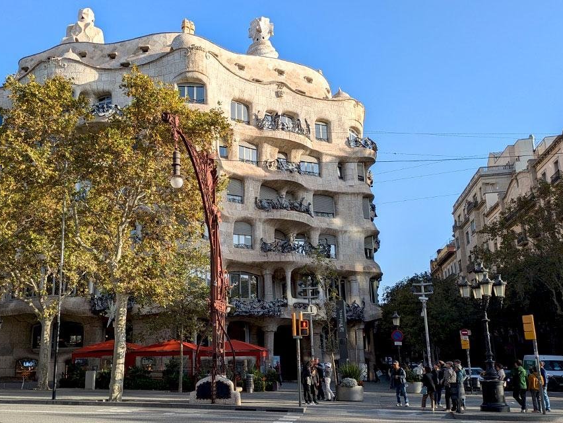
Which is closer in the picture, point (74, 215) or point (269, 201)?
point (74, 215)

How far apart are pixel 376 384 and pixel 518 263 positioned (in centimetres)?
1243

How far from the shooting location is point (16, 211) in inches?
1023

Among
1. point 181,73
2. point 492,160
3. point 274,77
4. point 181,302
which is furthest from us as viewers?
point 492,160

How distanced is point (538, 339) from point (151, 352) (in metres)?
33.0

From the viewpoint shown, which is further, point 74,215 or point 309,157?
point 309,157

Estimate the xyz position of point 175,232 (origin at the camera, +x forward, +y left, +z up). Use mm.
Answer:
(26143, 4642, -908)

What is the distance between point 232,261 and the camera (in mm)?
40650

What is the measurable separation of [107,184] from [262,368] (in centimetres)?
1915

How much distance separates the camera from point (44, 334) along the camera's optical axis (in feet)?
113

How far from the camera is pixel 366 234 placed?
47.8 metres

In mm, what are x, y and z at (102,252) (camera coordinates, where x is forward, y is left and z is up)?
(25931, 7743, -1786)

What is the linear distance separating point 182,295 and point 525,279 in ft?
67.6

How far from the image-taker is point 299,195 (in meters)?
45.9

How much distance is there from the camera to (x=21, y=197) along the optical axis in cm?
2484

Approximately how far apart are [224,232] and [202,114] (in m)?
16.9

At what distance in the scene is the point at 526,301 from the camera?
36.7 m

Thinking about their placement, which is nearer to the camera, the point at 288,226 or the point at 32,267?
the point at 32,267

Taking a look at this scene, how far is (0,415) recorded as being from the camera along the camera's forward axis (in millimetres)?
16086

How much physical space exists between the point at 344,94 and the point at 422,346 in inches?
884

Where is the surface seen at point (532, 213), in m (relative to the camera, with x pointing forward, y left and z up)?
(34.77, -14.67, -0.13)

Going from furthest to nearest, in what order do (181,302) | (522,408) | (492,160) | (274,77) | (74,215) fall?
(492,160), (274,77), (181,302), (74,215), (522,408)

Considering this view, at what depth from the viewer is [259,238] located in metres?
42.1
